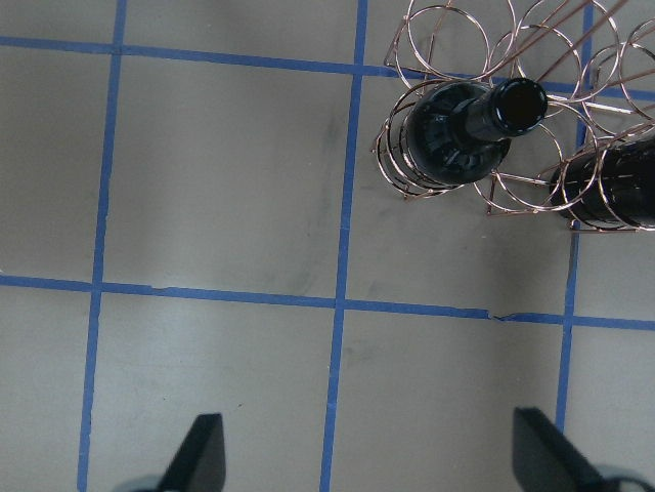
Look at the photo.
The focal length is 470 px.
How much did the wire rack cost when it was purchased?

The purchase price of the rack cannot be determined from the photo.

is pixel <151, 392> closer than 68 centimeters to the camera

Yes

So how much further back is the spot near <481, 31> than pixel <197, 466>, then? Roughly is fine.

Roughly 34 centimeters

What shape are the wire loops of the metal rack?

Circular rings

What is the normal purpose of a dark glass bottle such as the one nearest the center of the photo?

Such a bottle is normally used for storing a beverage, such as wine.

